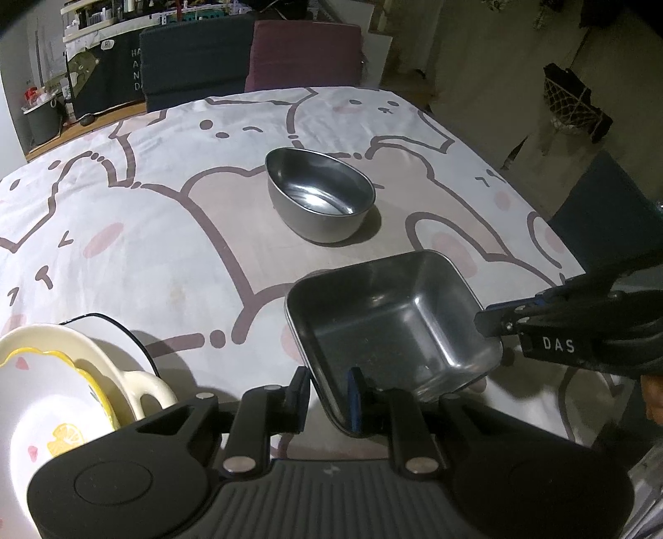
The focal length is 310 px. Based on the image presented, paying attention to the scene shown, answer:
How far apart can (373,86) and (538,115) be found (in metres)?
1.318

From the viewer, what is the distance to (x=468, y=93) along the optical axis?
6.734 ft

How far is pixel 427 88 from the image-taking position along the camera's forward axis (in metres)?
2.325

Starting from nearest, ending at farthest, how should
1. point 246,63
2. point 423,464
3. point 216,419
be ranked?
point 423,464 → point 216,419 → point 246,63

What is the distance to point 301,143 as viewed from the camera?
1.221ft

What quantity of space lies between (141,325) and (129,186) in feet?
0.625

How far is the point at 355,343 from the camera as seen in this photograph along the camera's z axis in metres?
0.218

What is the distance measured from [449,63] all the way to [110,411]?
10.419 feet

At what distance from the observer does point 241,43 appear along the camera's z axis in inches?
28.76

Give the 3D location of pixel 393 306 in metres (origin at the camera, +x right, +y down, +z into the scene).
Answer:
(0.048, 0.003, 0.235)

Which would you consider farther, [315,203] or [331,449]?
[315,203]

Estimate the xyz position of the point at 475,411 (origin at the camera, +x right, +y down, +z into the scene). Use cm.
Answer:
(4.4, 3.3, 8.3)

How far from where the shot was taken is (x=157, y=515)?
40 millimetres

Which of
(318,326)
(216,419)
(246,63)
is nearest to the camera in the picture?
(216,419)

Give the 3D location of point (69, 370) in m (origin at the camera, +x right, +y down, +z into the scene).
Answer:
(-0.150, 0.038, 0.128)

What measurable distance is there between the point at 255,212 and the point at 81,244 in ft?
0.630

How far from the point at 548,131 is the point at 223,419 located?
2.561 metres

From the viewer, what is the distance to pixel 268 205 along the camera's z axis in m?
0.300

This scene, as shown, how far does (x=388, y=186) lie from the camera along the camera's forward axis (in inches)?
13.74

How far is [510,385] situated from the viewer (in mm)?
237

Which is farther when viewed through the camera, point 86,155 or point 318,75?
point 318,75

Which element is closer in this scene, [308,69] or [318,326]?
[318,326]
